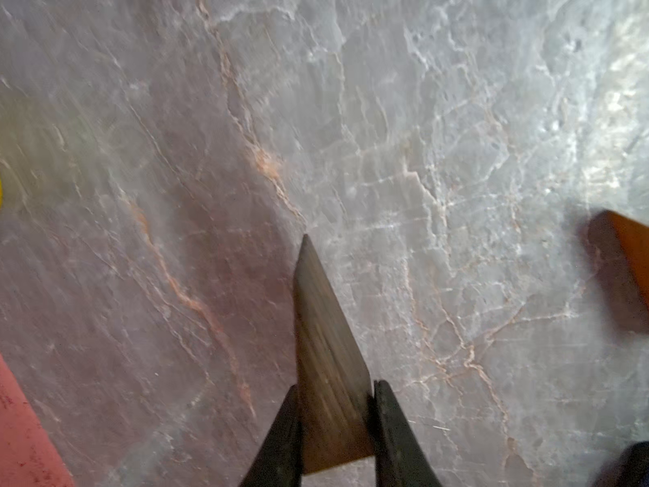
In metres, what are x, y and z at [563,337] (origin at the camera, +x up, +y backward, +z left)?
(-0.044, -0.129, -0.118)

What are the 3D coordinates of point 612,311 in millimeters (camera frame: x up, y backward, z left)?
(-29, -119, -132)

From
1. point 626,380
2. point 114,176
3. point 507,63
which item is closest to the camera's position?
point 507,63

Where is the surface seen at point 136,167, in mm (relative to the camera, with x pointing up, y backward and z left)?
(43, -171, 113)

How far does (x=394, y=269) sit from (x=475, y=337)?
0.056 meters

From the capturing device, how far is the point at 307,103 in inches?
5.06

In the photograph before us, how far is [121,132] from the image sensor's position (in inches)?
6.52

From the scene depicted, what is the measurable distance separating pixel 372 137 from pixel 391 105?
0.015m

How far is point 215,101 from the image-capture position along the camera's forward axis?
0.466 feet

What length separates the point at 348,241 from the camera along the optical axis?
0.480 feet

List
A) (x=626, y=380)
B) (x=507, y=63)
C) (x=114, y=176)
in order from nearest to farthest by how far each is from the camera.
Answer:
(x=507, y=63)
(x=626, y=380)
(x=114, y=176)

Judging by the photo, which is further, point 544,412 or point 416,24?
point 544,412

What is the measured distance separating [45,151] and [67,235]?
56 mm

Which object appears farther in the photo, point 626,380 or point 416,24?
point 626,380

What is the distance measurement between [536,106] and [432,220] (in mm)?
57

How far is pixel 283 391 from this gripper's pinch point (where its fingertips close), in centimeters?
12.3

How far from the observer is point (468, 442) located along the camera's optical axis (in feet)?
0.552

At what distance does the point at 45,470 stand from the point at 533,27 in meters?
0.635

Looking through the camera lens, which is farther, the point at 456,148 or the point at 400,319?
the point at 400,319

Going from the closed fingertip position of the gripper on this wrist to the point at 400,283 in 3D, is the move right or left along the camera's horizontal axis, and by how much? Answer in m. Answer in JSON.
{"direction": "right", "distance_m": 0.036}

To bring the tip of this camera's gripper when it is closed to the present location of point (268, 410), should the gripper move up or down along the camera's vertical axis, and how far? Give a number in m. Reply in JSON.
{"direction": "down", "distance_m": 0.071}

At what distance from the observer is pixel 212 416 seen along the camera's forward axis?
23.9 cm

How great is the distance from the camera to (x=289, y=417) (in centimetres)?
7.8

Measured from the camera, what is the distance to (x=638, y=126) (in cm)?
9.5

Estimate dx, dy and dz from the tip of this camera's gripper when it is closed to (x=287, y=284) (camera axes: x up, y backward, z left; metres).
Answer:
(0.026, -0.072, 0.027)

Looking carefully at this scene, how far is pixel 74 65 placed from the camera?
0.160m

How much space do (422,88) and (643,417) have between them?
0.618 feet
